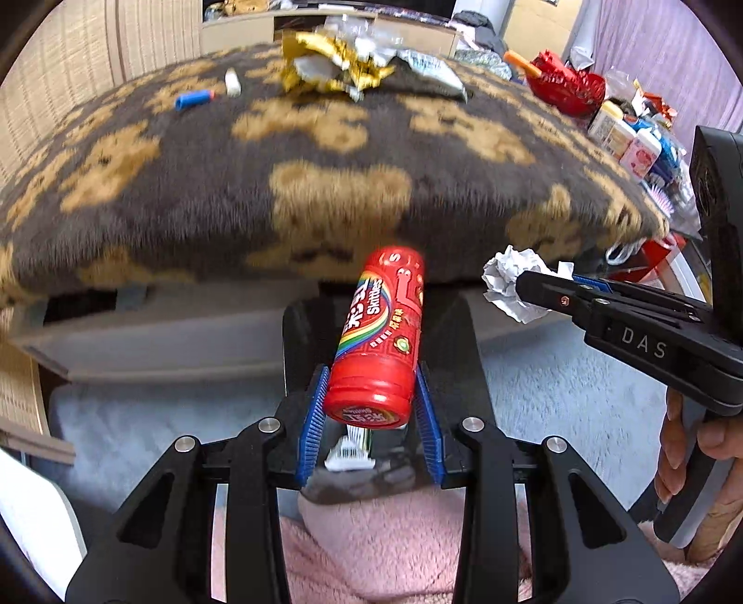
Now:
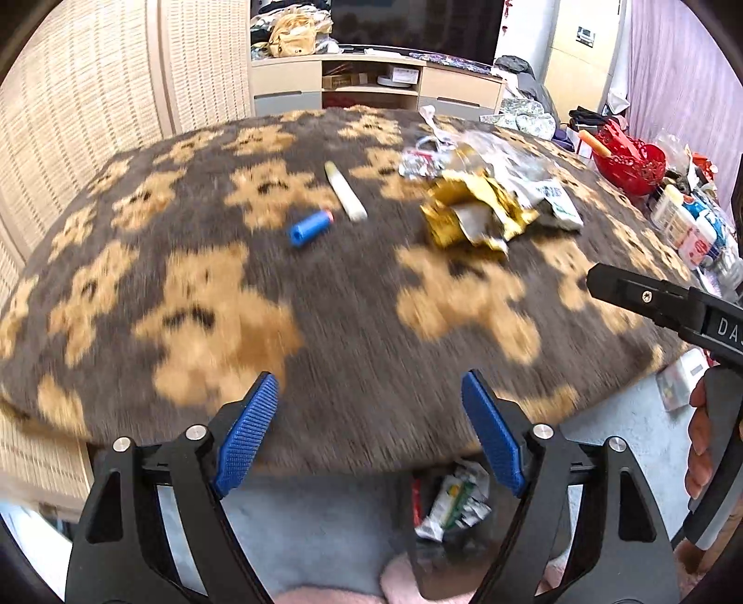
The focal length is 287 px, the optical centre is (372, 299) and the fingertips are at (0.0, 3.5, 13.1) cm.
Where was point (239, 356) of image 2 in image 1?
[115, 172]
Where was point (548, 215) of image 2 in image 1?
[414, 77]
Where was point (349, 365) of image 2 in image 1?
[181, 161]
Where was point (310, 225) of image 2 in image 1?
[191, 96]
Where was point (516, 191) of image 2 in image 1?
[372, 55]
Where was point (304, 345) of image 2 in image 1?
[158, 158]
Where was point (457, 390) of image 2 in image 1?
[258, 167]
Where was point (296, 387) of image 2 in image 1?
[142, 179]
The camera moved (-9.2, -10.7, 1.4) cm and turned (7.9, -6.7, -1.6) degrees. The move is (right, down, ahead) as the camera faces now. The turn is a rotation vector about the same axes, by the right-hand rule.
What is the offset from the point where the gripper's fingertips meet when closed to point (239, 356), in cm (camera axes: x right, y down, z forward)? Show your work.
Same point in image 1: (115, 172)
Lens distortion: too large to triangulate
Depth by eye: about 14.5 cm
Right of the camera: about -7.4 cm
Down from the camera: about 3.2 cm
From the fingertips = (right, down, depth) - fingertips = (-7.4, 3.2, 14.5) - (0.0, 3.5, 13.1) = (-7.4, -0.3, 1.4) cm
Would closing now pinch that exact spot? no
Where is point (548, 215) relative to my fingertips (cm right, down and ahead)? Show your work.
Same point in image 1: (414, 77)
Lens distortion: too large to triangulate
Depth by eye: about 21.7 cm
Right of the camera: about 16.0 cm
Down from the camera: about -7.6 cm
From the fingertips = (right, down, depth) - fingertips = (16.0, -7.6, 21.7) - (0.0, 3.5, 13.1) = (16.0, -11.1, 8.6) cm
Would closing now pinch that exact spot? no
